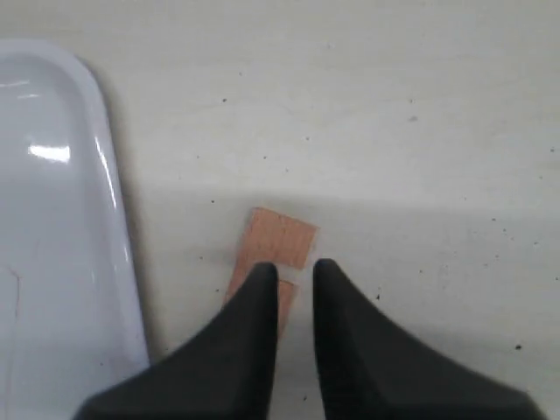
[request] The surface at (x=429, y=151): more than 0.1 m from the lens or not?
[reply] Yes.
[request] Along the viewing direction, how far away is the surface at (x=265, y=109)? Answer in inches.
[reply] 6.9
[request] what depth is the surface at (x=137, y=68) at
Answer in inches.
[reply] 7.0
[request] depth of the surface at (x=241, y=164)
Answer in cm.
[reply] 17.5
